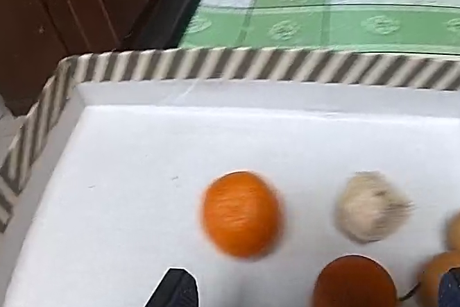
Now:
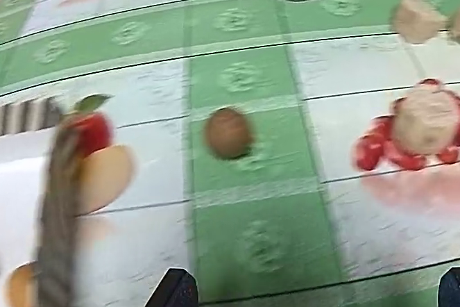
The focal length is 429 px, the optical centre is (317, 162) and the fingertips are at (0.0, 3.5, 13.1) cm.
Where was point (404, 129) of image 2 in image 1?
out of view
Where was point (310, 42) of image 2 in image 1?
out of view
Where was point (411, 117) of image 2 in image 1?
out of view
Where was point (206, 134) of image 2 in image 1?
out of view
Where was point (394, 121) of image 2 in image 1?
out of view
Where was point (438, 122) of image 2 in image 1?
out of view
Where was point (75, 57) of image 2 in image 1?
[413, 35]
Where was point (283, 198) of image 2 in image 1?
out of view
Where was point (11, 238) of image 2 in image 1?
[418, 185]
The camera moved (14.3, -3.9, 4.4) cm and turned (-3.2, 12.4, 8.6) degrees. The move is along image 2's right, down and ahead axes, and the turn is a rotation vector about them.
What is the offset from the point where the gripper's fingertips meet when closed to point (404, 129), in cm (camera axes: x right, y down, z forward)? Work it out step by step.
Match in image 1: out of view, so can't triangulate
Depth by eye: about 19.0 cm
Right of the camera = (x - centre x) * depth / focal length = (404 - 317) * 19.0 / 429 = 3.9 cm
Down from the camera = (y - centre y) * depth / focal length = (129 - 162) * 19.0 / 429 = -1.5 cm
From the fingertips = (right, down, depth) - fingertips = (3.9, -1.5, 19.0) - (0.0, 3.5, 13.1) = (3.9, -5.0, 5.9) cm
Between the fingers? no
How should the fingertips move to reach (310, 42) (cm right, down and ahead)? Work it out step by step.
Match in image 1: out of view, so can't triangulate
Depth by eye: about 24.0 cm
Right of the camera: about -0.4 cm
Down from the camera: about -6.9 cm
From the fingertips = (right, down, depth) - fingertips = (-0.4, -6.9, 24.0) - (0.0, 3.5, 13.1) = (-0.4, -10.4, 10.9) cm
Between the fingers? no
